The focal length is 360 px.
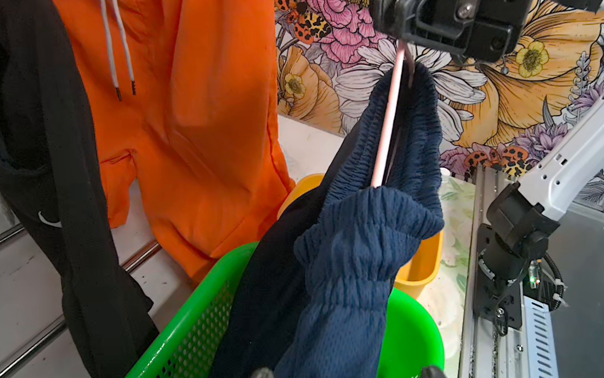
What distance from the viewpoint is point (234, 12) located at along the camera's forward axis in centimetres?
35.1

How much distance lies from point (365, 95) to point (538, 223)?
504 mm

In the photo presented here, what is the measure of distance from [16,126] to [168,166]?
27.6 cm

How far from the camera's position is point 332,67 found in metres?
0.86

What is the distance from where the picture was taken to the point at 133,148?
0.54 meters

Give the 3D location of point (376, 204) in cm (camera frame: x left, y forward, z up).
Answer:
(-2.8, 13.3, -0.5)

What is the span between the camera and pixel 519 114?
71.5 cm

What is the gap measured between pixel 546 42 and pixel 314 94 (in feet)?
1.71

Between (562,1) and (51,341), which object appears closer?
(562,1)

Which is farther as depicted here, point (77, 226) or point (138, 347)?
point (138, 347)

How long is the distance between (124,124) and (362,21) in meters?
0.52

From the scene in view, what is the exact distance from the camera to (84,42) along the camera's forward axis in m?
0.49

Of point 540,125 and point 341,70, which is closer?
point 540,125

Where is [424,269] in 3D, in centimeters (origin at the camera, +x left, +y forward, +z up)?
(-18.9, 52.9, -11.3)

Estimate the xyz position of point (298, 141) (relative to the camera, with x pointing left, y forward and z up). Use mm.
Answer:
(2, 812, 99)

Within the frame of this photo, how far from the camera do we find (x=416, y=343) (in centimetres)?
38.7

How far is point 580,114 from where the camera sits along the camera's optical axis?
660 mm

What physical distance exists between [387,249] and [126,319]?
0.871 feet

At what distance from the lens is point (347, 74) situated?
33.60 inches

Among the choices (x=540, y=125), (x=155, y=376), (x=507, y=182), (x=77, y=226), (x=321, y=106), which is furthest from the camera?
(x=321, y=106)

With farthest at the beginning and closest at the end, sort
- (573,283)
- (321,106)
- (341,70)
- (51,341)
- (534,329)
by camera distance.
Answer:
(321,106), (341,70), (573,283), (534,329), (51,341)

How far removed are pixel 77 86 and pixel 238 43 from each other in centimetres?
18.0

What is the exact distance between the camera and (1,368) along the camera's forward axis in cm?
43.3
